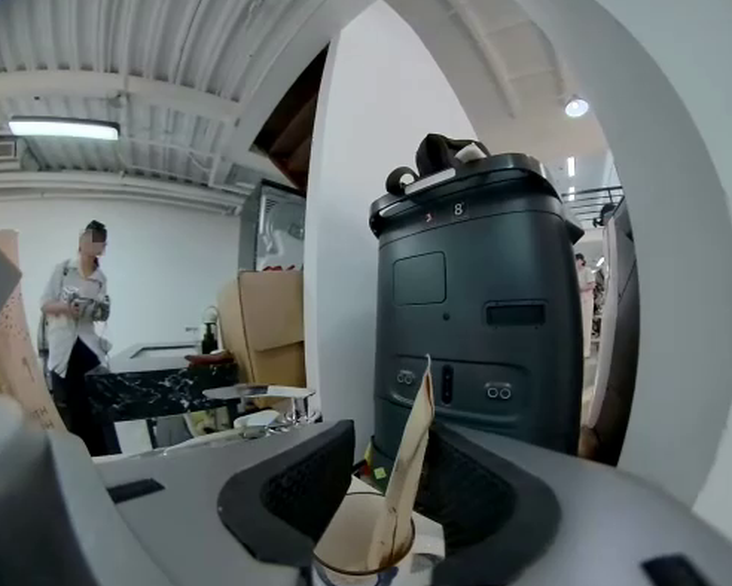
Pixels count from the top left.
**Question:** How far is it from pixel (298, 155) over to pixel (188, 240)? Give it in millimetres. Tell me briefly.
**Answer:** 1835 mm or so.

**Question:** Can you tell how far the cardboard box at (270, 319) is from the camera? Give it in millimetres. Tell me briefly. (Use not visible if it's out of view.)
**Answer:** Around 717 mm.

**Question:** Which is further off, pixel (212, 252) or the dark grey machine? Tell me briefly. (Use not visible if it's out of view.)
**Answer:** Pixel (212, 252) is further away.

